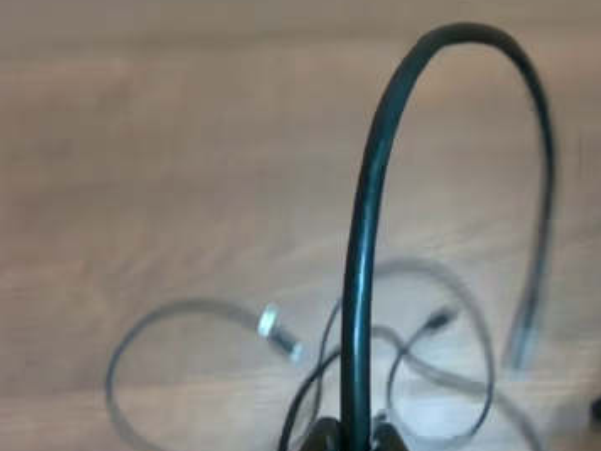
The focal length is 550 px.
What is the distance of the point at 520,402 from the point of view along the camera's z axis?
446 mm

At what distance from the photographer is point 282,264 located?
1.679 ft

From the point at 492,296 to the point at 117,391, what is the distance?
1.103 ft

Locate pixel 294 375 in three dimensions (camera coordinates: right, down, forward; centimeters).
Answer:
(-0.4, 12.8, 46.6)

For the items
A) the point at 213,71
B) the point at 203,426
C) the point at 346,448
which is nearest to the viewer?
the point at 346,448

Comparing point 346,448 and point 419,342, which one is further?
point 419,342

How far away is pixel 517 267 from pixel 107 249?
0.383m

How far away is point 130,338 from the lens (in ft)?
1.592

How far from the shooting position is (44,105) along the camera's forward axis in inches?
23.63

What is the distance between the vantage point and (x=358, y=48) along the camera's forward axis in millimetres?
629

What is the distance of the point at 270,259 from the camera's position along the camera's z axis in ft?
1.689

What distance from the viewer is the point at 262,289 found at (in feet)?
1.647

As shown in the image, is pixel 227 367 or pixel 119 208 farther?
pixel 119 208

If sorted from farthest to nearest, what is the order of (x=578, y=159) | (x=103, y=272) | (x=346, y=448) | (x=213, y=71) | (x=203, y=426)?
(x=213, y=71), (x=578, y=159), (x=103, y=272), (x=203, y=426), (x=346, y=448)

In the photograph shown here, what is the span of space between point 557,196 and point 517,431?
24.0 cm

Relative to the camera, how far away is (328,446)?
7.9 cm

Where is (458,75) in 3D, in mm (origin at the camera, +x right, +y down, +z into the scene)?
(178, -169, 609)

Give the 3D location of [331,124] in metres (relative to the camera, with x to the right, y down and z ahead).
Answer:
(0.034, -0.106, 0.582)

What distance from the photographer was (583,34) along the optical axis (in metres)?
0.634

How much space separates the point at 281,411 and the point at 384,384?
89 mm

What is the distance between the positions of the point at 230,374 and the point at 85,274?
0.531 ft

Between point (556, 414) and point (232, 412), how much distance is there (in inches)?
10.82
